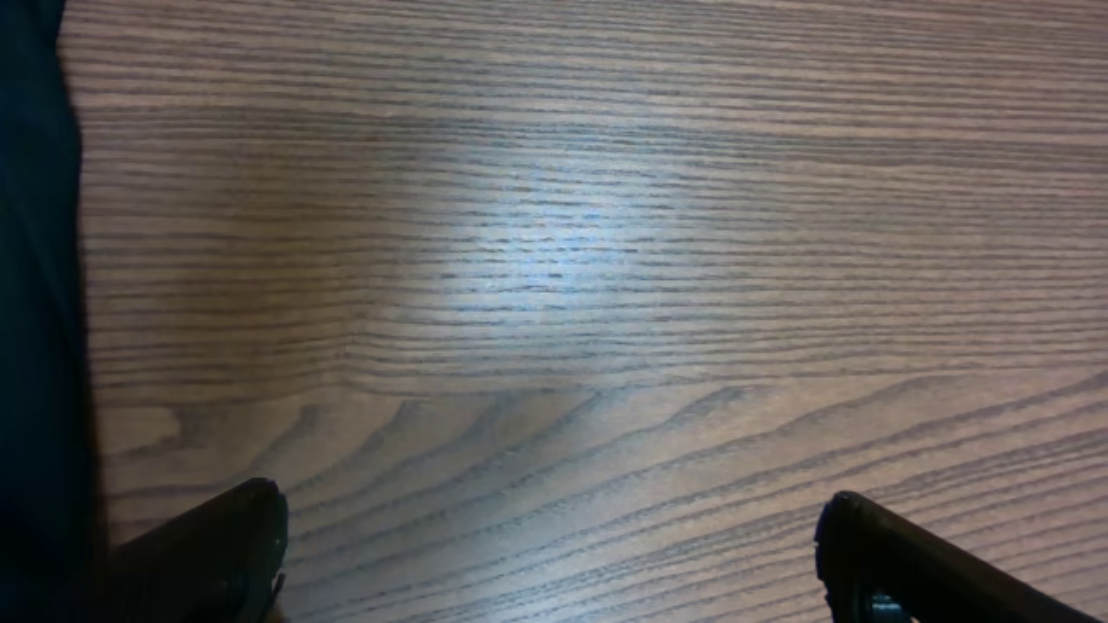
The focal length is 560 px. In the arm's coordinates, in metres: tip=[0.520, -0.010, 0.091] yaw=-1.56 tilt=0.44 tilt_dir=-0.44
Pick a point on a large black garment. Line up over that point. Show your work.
Large black garment: at (44, 440)
Going straight down, the gripper lands at: (495, 396)
Error right in the picture ≈ -0.124 m
Error up in the picture ≈ -0.006 m
Picture right, in the arm's axes = (cos(yaw), sin(yaw)) = (cos(-1.56), sin(-1.56)) = (0.011, -1.000)
Picture up, in the arm's axes = (-sin(yaw), cos(yaw)) = (1.000, 0.011)
Move = error right * picture right + error up * picture up = -0.124 * (0.011, -1.000) + (-0.006) * (1.000, 0.011) = (-0.007, 0.124) m
Target = tip + move = (0.520, -0.010) + (-0.007, 0.124) = (0.513, 0.114) m
Distance to move = sqrt((-0.007)^2 + 0.124^2) = 0.124 m
Already lined up (within 0.02 m)? 0.124 >= 0.02, so no
